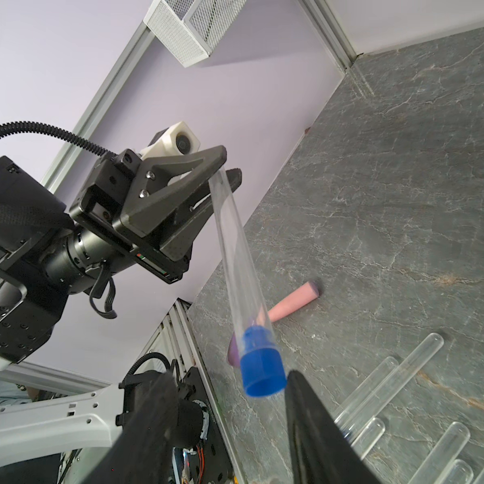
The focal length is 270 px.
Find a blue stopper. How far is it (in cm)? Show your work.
Position in the image: (263, 372)
Edges: (240, 364), (280, 356)
Apparent size = √((280 − 240)² + (364 − 356)²) = 41 px
Physical size ≈ 1.4 cm
Depth = focal length × physical size ÷ apparent size = 270 × 1.4 ÷ 41 = 9.2 cm
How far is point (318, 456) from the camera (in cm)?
6.1
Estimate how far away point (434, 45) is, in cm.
46.5
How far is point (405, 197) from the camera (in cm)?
37.7
